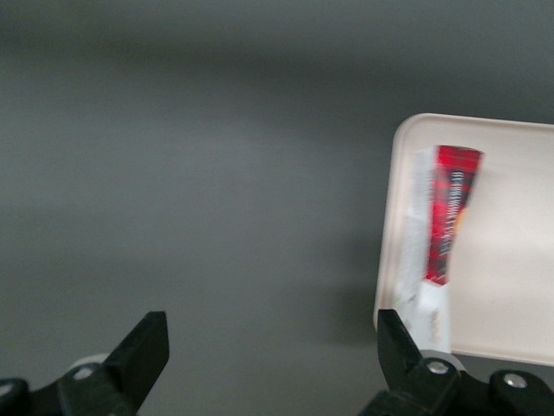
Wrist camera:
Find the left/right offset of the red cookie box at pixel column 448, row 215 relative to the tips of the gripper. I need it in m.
0.144 m right
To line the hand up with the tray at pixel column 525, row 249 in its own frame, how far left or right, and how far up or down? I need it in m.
0.273 m right, 0.045 m down
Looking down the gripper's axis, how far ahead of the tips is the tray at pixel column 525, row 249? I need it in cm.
About 23.4 cm
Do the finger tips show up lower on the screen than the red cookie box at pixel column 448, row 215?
Yes
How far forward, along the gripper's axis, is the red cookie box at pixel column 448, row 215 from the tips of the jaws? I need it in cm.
About 14.7 cm
